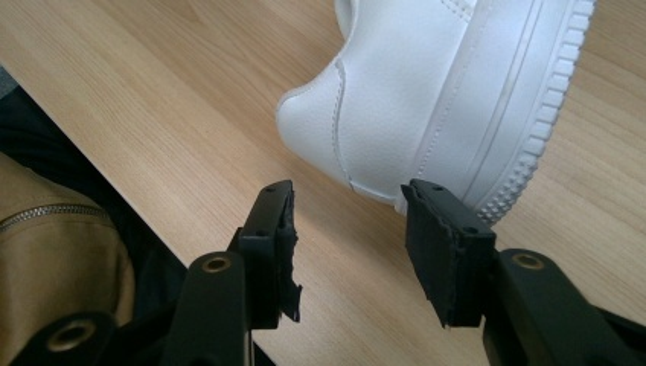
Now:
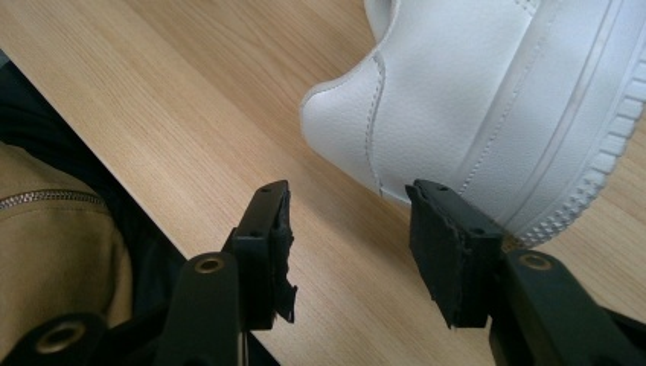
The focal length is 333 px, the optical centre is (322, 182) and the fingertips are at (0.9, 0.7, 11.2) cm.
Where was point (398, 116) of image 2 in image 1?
[358, 114]
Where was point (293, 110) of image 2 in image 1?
[276, 118]
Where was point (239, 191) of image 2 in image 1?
[229, 195]
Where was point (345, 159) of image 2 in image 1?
[317, 157]
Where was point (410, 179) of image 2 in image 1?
[373, 171]
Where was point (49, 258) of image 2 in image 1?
[61, 268]
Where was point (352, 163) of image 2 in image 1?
[324, 160]
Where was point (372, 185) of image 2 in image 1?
[343, 179]
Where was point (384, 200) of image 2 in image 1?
[356, 194]
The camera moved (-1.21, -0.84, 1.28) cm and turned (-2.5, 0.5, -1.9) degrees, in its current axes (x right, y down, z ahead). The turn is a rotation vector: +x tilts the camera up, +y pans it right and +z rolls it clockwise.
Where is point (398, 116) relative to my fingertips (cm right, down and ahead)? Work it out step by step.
In image 1: (358, 114)
Lens distortion: small
With the camera's turn undone = (358, 114) rotated by (2.5, -0.5, 1.9) degrees = (358, 100)
Parallax in x = 358 − 398 = -40 px
Pixels from centre = 358 − 322 = 36 px
Depth = (focal length × move right − pixels from centre × move ahead) ÷ parallax = (333 × (-1.21) − 36 × 1.28) ÷ (-40) = (-402.93 − 46.08) ÷ (-40) = -449.01 ÷ (-40) = 11.2 cm
Right of the camera = (x − centre x) × depth ÷ focal length = (398 − 322) × 11.2 ÷ 333 = 2.6 cm
Down from the camera = (y − centre y) × depth ÷ focal length = (116 − 182) × 11.2 ÷ 333 = -2.2 cm
Offset = (right, down, depth) − fingertips = (2.6, -2.2, 11.2) − (0.9, 0.7, 11.2) = (1.7, -2.9, 0.0) cm
Would the fingertips close on that exact spot? no
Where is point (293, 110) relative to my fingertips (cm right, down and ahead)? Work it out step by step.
In image 1: (276, 118)
Lens distortion: small
With the camera's turn undone = (276, 118) rotated by (2.5, -0.5, 1.9) degrees = (275, 101)
Parallax in x = 275 − 293 = -18 px
Pixels from centre = 275 − 322 = -47 px
Depth = (focal length × move right − pixels from centre × move ahead) ÷ parallax = (333 × (-1.21) − (-47) × 1.28) ÷ (-18) = (-402.93 − (-60.16)) ÷ (-18) = -342.77 ÷ (-18) = 19.0 cm
Right of the camera = (x − centre x) × depth ÷ focal length = (293 − 322) × 19.0 ÷ 333 = -1.7 cm
Down from the camera = (y − centre y) × depth ÷ focal length = (110 − 182) × 19.0 ÷ 333 = -4.1 cm
Offset = (right, down, depth) − fingertips = (-1.7, -4.1, 19.0) − (0.9, 0.7, 11.2) = (-2.6, -4.8, 7.8) cm
Would the fingertips close on that exact spot? no
